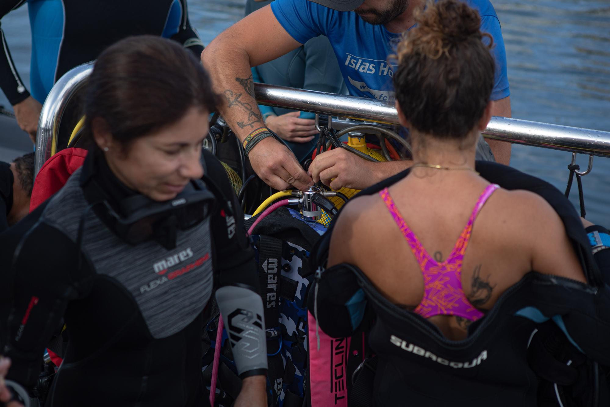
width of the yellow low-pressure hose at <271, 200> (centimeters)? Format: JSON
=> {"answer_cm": 1.1}
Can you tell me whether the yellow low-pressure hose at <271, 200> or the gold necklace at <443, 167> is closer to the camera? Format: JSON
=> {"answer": "gold necklace"}
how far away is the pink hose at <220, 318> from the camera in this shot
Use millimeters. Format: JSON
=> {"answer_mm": 1648}
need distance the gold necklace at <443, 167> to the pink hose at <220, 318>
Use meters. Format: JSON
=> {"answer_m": 0.563}
